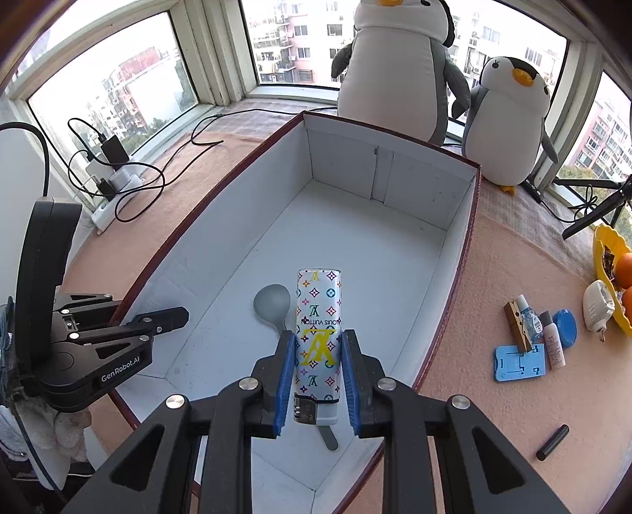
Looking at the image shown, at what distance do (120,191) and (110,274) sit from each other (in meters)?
0.168

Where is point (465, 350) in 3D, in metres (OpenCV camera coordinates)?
(0.143, 0.073, 0.196)

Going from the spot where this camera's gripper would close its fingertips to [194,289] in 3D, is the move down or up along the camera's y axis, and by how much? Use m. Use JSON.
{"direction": "up", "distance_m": 0.023}

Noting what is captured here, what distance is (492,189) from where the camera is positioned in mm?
290

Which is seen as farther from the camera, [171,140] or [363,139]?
[171,140]

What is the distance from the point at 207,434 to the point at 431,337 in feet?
0.377

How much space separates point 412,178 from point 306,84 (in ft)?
1.386

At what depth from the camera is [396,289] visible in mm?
230

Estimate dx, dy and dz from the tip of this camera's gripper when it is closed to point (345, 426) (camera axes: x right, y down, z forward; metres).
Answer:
(0.022, 0.091, 0.048)

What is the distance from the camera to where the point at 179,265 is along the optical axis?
0.171 meters

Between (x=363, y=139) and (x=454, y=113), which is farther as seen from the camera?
(x=454, y=113)

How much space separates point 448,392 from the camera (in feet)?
0.593

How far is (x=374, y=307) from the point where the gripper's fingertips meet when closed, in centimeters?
10.9

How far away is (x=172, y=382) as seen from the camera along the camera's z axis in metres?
0.200

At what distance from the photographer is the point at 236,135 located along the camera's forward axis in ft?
1.288

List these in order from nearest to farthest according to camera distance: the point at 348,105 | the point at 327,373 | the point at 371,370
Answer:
the point at 371,370 < the point at 327,373 < the point at 348,105

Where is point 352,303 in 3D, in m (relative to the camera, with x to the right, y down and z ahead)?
(0.033, 0.027, 0.227)

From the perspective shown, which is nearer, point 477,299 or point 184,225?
point 184,225

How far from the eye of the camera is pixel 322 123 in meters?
0.218

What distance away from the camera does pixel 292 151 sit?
23.9cm

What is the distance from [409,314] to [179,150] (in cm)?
50.8

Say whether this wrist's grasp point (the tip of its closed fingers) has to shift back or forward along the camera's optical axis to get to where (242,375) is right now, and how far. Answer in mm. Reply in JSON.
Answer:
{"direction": "forward", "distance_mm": 73}

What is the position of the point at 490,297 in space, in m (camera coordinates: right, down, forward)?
(0.189, 0.025, 0.217)

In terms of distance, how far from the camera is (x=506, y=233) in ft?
0.825

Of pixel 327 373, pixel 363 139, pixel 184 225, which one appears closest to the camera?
pixel 327 373

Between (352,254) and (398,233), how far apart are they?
5.9 cm

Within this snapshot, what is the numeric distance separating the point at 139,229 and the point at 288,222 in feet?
0.818
